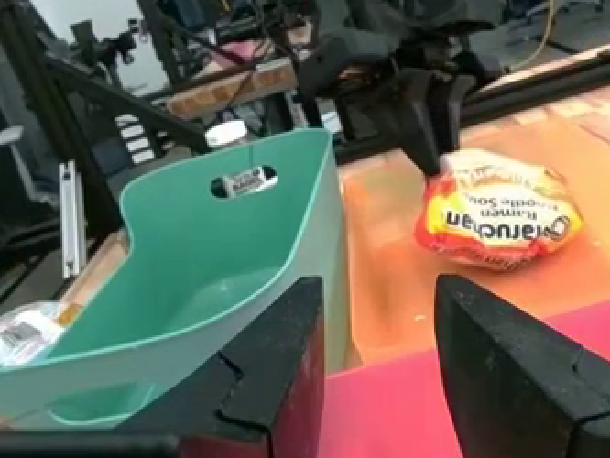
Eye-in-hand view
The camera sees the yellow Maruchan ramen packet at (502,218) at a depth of 0.416 metres.
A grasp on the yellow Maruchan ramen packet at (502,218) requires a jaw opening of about 0.108 metres.
